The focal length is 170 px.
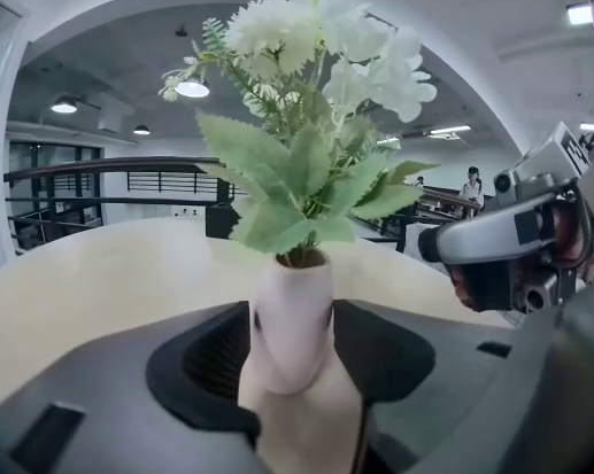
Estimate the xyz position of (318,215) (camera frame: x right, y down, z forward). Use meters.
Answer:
(0.011, -0.011, 0.089)

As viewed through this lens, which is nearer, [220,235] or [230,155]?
[230,155]

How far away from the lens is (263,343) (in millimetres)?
118

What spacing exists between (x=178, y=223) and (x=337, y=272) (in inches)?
19.45

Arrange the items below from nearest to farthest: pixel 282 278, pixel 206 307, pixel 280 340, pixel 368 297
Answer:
pixel 282 278
pixel 280 340
pixel 206 307
pixel 368 297

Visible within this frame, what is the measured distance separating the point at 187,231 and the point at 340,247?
42.9 centimetres

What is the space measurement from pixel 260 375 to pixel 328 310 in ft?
0.299

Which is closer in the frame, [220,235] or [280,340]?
[280,340]

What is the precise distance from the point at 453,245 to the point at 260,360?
159 millimetres

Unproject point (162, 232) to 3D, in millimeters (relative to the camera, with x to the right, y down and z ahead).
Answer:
(-369, -6, 407)

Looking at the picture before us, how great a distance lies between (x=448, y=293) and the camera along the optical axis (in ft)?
0.901

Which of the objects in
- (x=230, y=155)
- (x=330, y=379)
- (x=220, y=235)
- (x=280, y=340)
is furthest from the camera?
(x=220, y=235)

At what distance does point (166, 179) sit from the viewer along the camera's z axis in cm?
416.7

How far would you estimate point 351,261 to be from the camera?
0.393m

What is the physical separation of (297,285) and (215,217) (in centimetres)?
38.3

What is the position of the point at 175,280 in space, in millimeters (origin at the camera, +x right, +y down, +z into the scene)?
(-194, 73, 242)

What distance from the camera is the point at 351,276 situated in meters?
0.330

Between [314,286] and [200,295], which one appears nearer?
[314,286]

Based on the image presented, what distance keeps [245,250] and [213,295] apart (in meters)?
0.162

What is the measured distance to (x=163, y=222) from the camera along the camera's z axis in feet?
1.578

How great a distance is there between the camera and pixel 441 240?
87 millimetres

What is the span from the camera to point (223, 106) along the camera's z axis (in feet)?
11.050

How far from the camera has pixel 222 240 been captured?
418 millimetres
